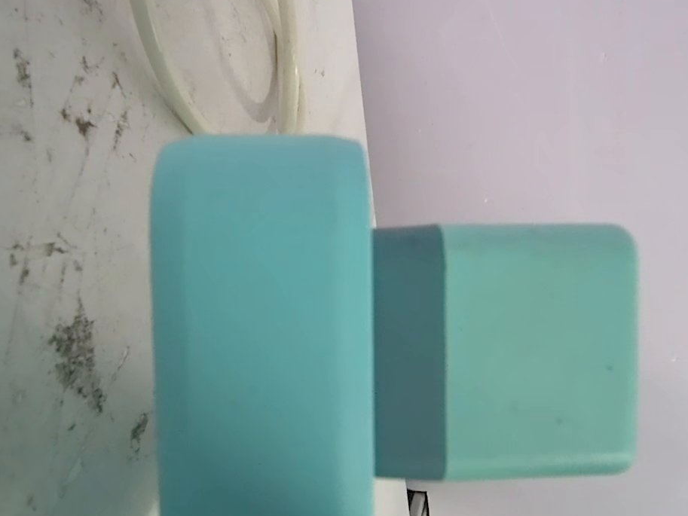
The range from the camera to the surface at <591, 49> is 46.3 centimeters.
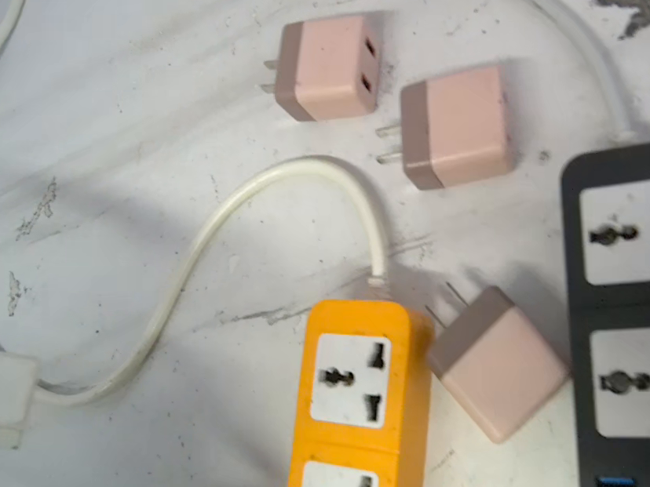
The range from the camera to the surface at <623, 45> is 22.3 centimeters.
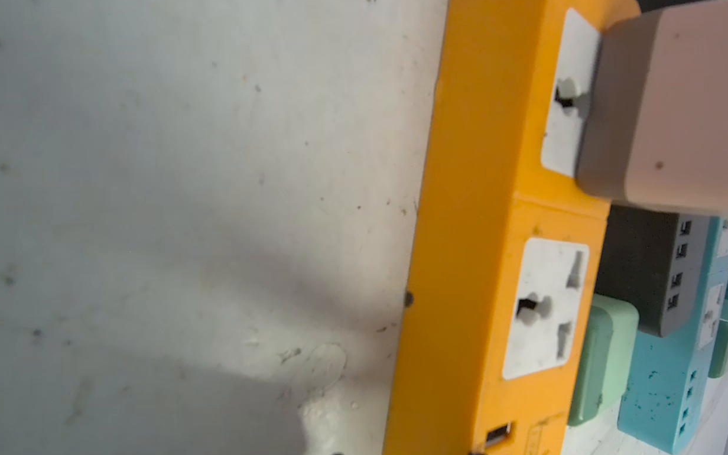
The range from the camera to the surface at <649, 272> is 15.8 centimeters.
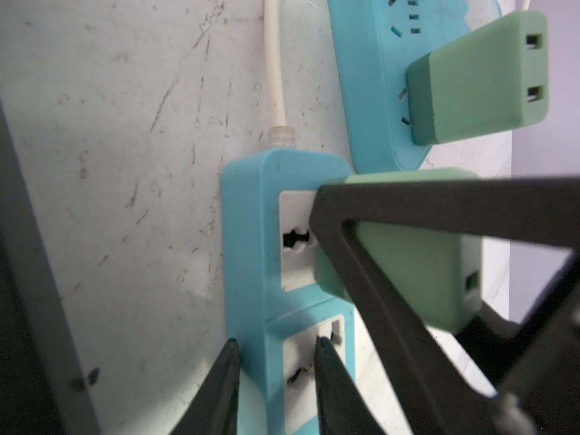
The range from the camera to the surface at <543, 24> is 9.9 centimeters.
